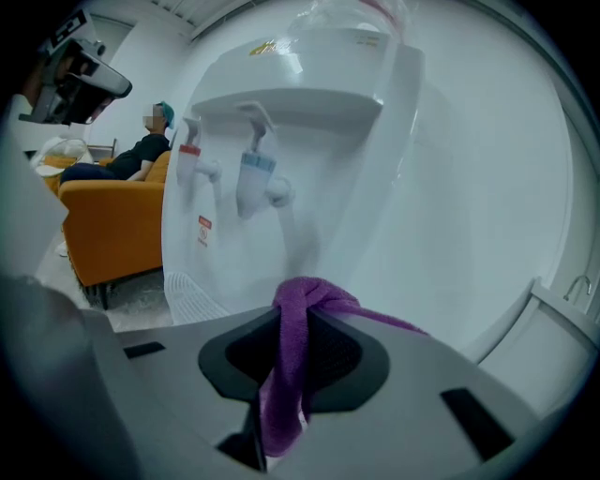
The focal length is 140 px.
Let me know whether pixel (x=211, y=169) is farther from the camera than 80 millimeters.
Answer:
Yes
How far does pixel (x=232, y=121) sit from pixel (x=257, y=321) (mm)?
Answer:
225 millimeters
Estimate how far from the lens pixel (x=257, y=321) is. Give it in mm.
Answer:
76 millimeters
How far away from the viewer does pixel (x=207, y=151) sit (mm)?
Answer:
167 millimeters
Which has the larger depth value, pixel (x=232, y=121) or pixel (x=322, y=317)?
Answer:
Pixel (x=232, y=121)
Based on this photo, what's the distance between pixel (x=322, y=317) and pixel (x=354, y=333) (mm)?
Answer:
26 millimeters
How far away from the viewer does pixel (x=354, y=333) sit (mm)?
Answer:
65 millimeters
